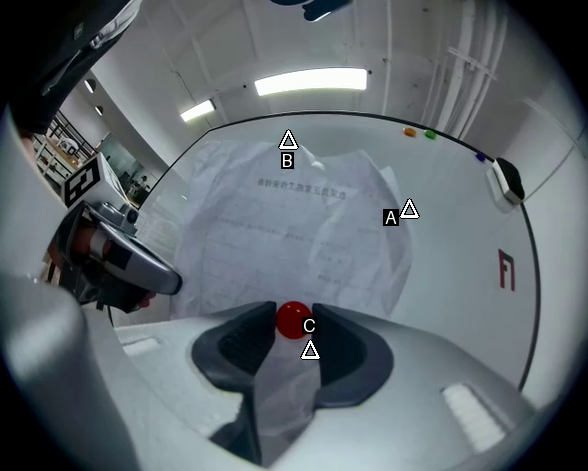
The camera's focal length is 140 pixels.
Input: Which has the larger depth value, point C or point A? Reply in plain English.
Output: It's point A.
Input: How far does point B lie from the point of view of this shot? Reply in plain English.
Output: 28.8 centimetres from the camera.
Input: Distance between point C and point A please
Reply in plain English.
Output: ~20.2 centimetres
